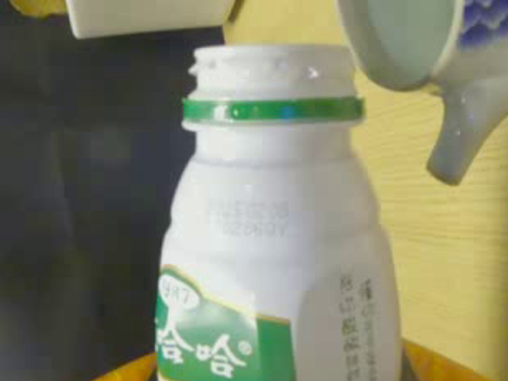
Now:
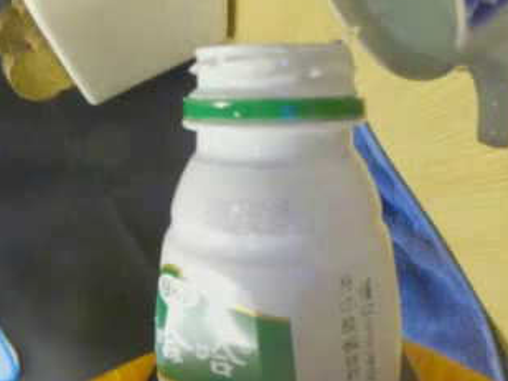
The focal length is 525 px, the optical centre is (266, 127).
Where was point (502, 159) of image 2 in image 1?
[444, 210]
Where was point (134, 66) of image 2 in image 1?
[129, 14]
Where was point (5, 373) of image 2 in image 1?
out of view
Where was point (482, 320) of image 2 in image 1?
hidden
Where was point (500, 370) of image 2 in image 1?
out of view
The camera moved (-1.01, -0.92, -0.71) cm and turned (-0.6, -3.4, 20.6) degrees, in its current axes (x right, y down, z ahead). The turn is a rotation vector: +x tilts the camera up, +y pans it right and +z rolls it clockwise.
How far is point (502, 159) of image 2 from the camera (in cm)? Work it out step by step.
Same point in image 1: (444, 210)
Lens distortion: too large to triangulate
Depth by eye ≈ 24.3 cm
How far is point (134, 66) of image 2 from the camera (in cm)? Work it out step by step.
Same point in image 1: (129, 14)
Lens distortion: too large to triangulate
Depth by eye ≈ 47.4 cm
